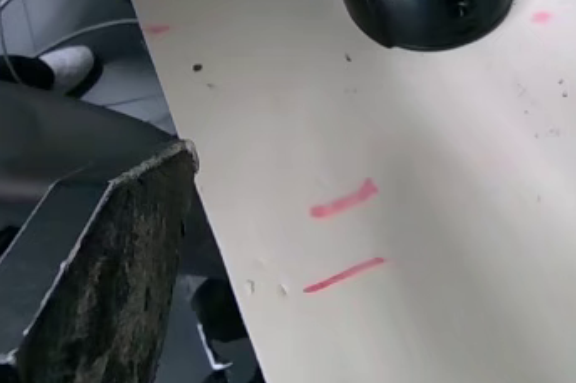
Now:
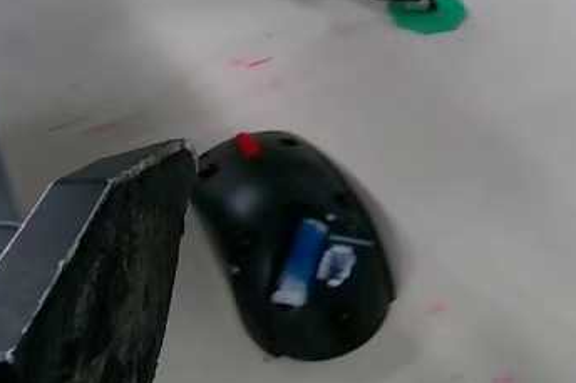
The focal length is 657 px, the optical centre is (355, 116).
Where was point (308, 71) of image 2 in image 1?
out of view
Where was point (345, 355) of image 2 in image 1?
[460, 47]
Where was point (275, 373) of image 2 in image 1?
[385, 65]
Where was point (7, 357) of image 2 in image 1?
on the gripper
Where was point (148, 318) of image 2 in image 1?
on the gripper
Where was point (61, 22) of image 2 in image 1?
out of view
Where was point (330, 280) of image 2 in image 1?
out of view
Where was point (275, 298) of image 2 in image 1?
out of view
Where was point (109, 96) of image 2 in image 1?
out of view
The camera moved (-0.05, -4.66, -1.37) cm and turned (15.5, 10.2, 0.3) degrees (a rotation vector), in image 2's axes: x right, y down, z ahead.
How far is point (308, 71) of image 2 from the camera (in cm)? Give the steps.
In image 1: out of view, so can't triangulate
Estimated depth ≈ 34.8 cm
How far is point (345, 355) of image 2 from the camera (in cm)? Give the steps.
In image 1: (460, 47)
Lens distortion: small
With the camera's turn undone = (460, 47) rotated by (-15.5, -10.2, -0.3) degrees = (342, 226)
Parallax in y = 226 - 355 = -129 px
Pixels from centre = 226 - 116 = 110 px
Depth = (focal length · move down - pixels from centre · move ahead) / parallax = (657 · (-4.66) - 110 · (-1.37)) / (-129) = (-3061.62 - (-150.7)) / (-129) = -2910.92 / (-129) = 22.6 cm
